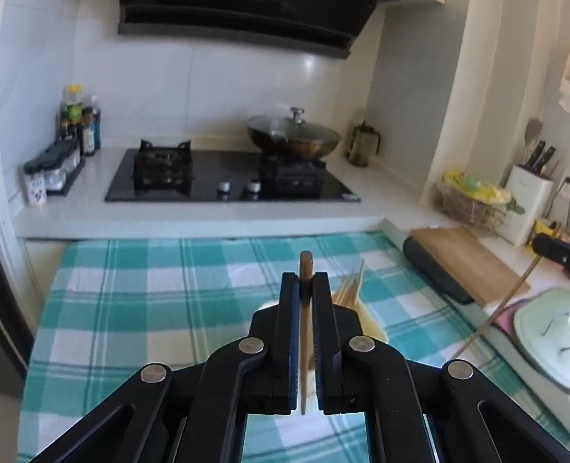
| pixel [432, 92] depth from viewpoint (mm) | 930 |
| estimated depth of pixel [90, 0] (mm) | 746 |
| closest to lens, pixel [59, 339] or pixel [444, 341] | pixel [59, 339] |
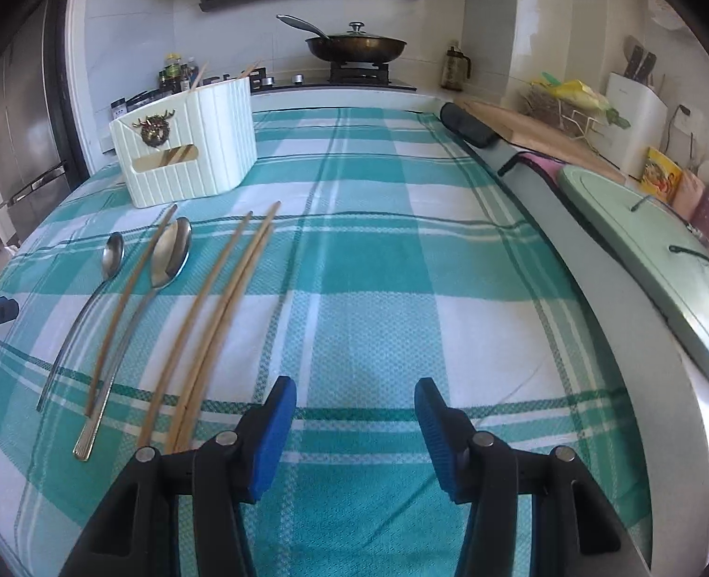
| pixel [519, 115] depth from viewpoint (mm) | 423 |
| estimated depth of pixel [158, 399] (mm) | 123 |
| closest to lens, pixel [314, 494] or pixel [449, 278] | pixel [314, 494] |
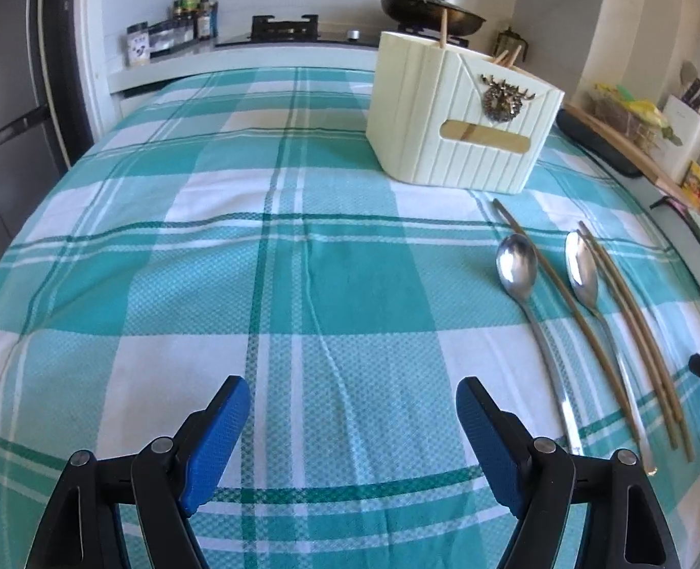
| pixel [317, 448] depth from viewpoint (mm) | 119 |
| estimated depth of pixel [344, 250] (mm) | 199 |
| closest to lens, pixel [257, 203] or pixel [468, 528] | pixel [468, 528] |
